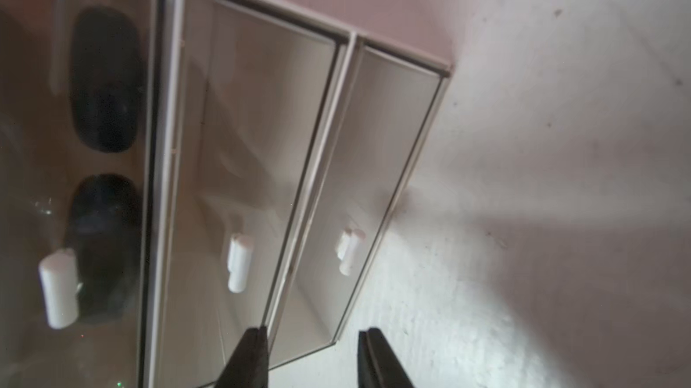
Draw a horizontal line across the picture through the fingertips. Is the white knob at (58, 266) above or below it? above
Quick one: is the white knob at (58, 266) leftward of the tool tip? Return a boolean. true
